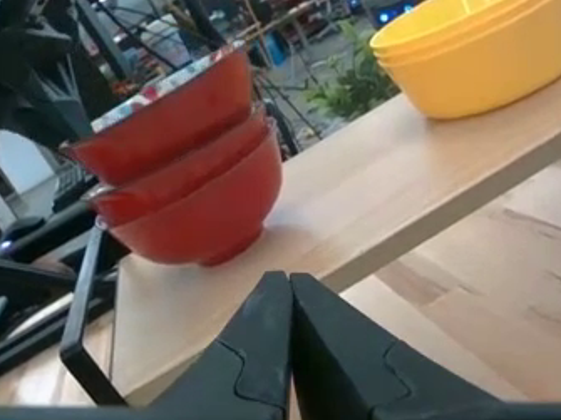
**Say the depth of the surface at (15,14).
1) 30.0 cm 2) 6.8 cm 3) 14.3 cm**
1

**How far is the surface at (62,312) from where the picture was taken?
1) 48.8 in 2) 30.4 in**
2

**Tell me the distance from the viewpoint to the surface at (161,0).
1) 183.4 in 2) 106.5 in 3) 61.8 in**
3

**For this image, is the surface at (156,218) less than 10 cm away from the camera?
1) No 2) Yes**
1

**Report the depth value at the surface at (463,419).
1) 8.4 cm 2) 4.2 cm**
2

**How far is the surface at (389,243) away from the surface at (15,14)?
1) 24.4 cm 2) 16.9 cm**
1

